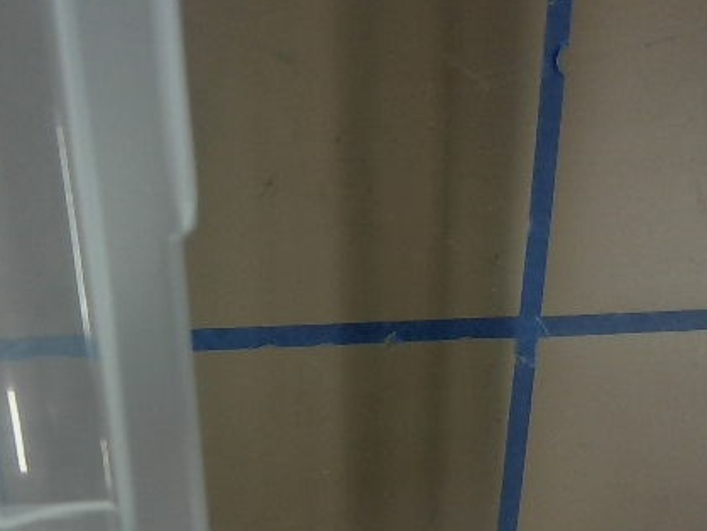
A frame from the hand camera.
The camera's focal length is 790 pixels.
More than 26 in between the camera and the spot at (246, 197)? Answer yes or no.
no

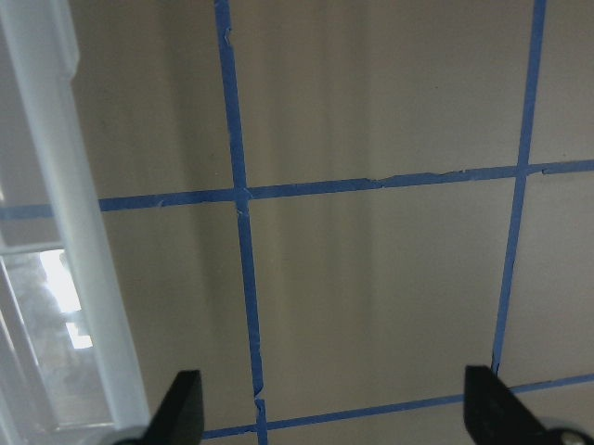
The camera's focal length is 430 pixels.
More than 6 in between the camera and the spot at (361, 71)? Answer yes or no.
yes

